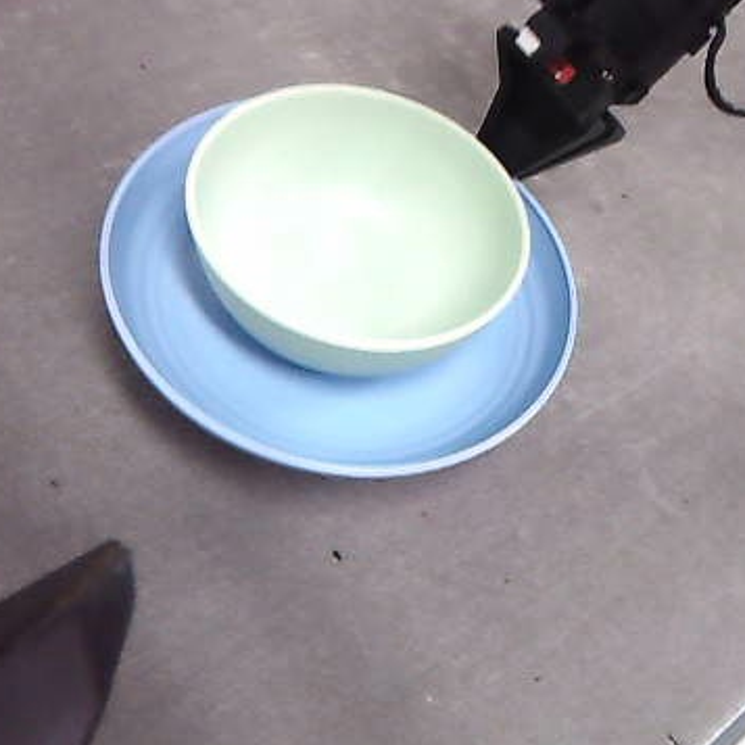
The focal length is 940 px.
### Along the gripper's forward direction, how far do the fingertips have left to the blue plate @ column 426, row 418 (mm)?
284 millimetres

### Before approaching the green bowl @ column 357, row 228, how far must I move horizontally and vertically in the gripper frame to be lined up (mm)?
left by 66 millimetres and down by 44 millimetres

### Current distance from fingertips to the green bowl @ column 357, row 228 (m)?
0.36 metres

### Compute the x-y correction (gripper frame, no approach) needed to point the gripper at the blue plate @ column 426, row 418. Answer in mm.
left by 29 millimetres and down by 115 millimetres

